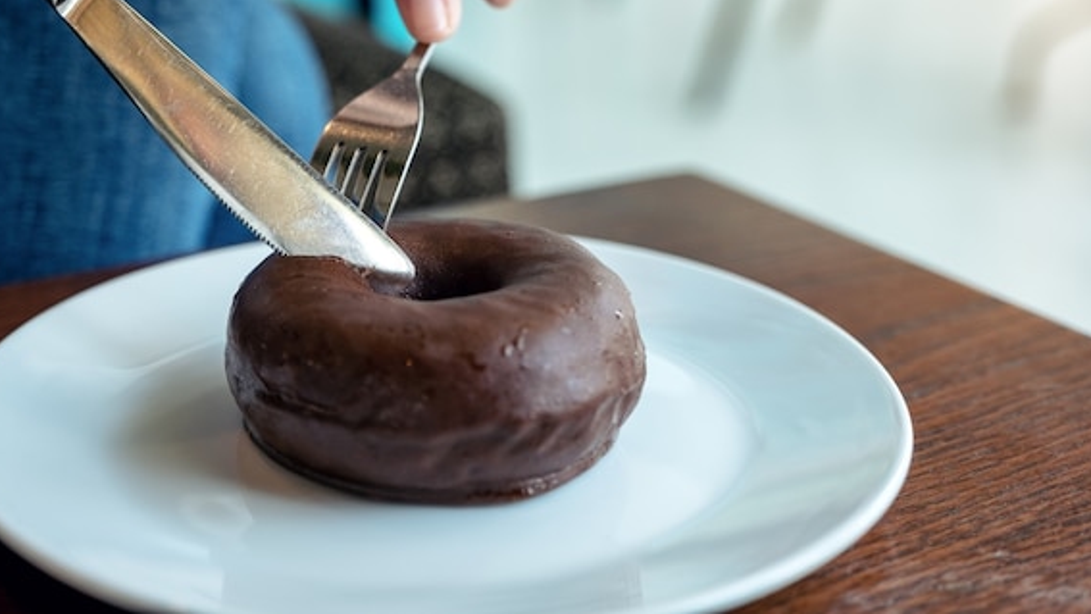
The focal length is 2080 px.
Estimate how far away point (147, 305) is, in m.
0.480
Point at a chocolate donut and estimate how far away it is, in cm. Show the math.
Pixel: (439, 366)
Opposite edges: (228, 374), (643, 355)
Size in pixels = sqrt((643 - 228)^2 + (374 - 355)^2) = 415 px
Real size: about 8.0 cm
Depth = focal length * real size / size in pixels = 2080 * 8.0 / 415 = 40.1 cm
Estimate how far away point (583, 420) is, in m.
0.403
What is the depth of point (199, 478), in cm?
40.4
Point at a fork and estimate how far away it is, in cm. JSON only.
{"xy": [383, 124], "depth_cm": 49.2}
